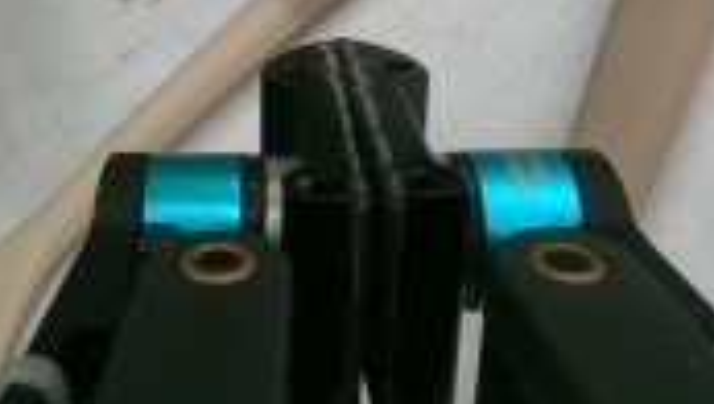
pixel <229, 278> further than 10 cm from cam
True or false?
false

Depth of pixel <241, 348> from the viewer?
Maybe 6.1 cm.

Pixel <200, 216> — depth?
It's roughly 8.0 cm from the lens.

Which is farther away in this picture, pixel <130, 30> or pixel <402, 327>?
Pixel <130, 30> is further.

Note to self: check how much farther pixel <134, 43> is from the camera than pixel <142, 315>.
Pixel <134, 43> sits 21.6 cm further back.

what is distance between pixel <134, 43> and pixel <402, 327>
I'd say 22.2 cm.

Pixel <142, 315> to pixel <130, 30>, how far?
Roughly 23.7 cm.

